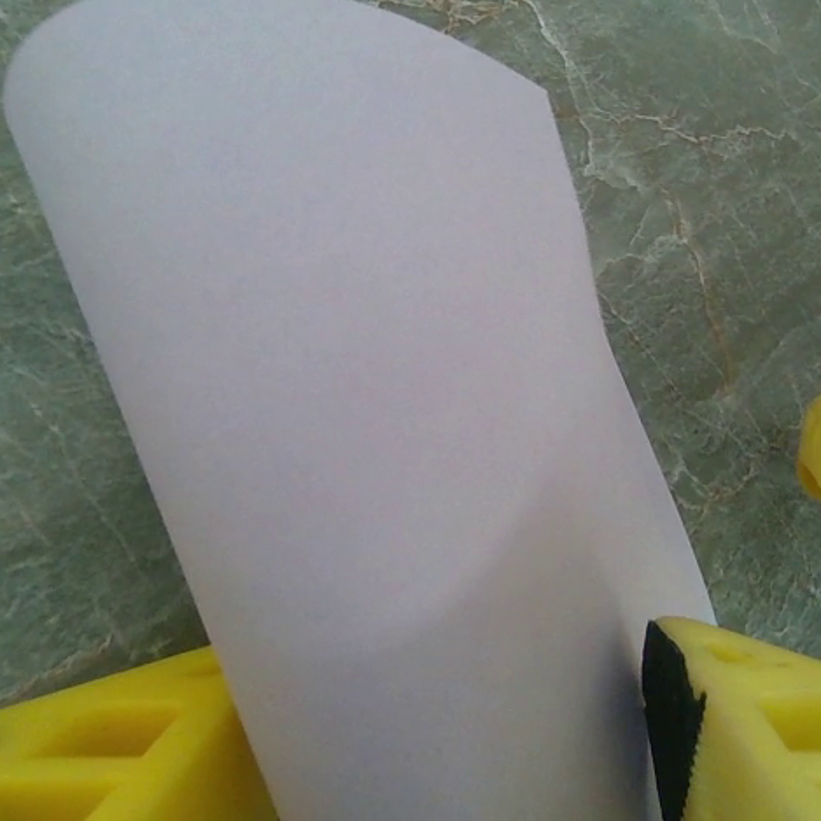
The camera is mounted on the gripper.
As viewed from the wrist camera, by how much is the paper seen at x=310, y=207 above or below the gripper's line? up: 5.9 cm
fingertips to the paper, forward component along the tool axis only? 0.6 cm
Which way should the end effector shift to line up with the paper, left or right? left
